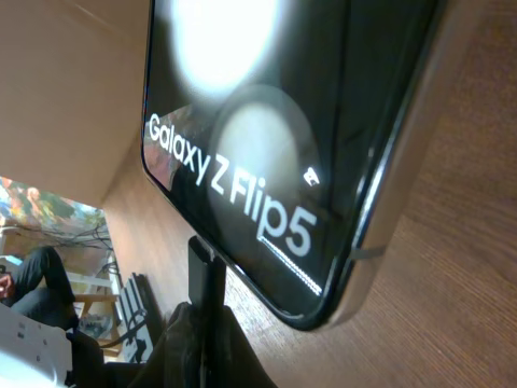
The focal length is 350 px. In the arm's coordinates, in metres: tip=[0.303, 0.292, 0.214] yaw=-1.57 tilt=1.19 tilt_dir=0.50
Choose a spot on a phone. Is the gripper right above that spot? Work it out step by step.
Phone: pixel (279, 139)
Where the gripper would land: (482, 363)
Offset right in the picture ≈ 0.052 m (as if seen from straight overhead; perspective puts the point's pixel left of the landing spot)
Offset up in the picture ≈ 0.015 m
Picture right, in the arm's axes = (cos(yaw), sin(yaw)) = (cos(-1.57), sin(-1.57)) = (0.001, -1.000)
Picture up, in the arm's axes = (-sin(yaw), cos(yaw)) = (1.000, 0.001)
Move = offset right × picture right + offset up × picture up = 0.052 × (0.001, -1.000) + 0.015 × (1.000, 0.001) = (0.015, -0.052) m
Goal = tip + move = (0.303, 0.292) + (0.015, -0.052) = (0.318, 0.240) m
Length of the move = √(0.015² + (-0.052)²) = 0.054 m
Lined up (within 0.02 m)? 0.054 ≥ 0.02, so no
